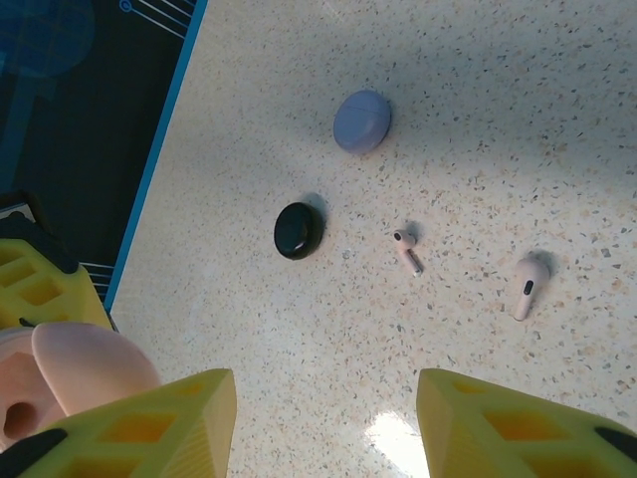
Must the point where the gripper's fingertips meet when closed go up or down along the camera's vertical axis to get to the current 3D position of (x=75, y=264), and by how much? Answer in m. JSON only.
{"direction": "up", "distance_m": 0.027}

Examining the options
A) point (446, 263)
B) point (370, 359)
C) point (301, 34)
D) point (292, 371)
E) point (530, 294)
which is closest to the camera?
point (530, 294)

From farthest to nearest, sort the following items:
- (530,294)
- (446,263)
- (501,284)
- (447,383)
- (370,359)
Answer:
(370,359)
(446,263)
(501,284)
(530,294)
(447,383)

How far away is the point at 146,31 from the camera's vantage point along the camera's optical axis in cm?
62.9

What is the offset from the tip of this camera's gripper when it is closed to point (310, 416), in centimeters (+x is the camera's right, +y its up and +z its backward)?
(-0.9, -10.0, -20.7)

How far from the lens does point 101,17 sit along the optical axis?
0.586m

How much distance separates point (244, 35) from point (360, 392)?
44.7 centimetres

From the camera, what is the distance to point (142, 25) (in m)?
0.622

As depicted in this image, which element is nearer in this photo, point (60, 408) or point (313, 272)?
point (60, 408)

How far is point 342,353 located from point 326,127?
19.3 cm

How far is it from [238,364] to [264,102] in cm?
28.0

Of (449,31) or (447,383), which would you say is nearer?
(447,383)

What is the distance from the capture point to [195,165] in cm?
52.4

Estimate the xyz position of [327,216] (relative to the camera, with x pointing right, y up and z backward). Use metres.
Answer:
(0.007, 0.022, -0.327)

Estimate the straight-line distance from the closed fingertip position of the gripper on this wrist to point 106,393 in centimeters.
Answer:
5.0

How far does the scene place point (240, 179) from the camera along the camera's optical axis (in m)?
0.436

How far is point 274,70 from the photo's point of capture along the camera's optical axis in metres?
0.427

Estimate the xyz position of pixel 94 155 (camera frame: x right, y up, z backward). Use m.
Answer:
(-0.375, 0.145, -0.642)

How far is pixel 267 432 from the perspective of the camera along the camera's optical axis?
33.1cm

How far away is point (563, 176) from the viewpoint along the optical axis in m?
0.205

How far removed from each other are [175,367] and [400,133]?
0.372 m

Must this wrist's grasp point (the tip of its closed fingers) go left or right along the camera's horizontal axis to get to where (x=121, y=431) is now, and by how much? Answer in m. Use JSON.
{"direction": "left", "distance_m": 0.038}

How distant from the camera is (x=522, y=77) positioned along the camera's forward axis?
230 millimetres

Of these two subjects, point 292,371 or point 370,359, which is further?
point 292,371

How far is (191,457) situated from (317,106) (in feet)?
1.115

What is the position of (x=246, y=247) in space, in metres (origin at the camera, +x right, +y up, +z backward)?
(-0.076, -0.005, -0.404)

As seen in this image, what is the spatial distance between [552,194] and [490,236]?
0.039m
